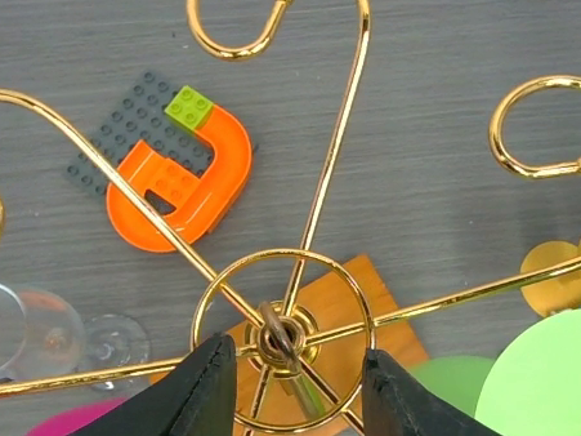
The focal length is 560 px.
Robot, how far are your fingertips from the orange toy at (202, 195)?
Looks like 362 mm.
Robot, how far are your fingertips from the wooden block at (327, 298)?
Looks like 332 mm.
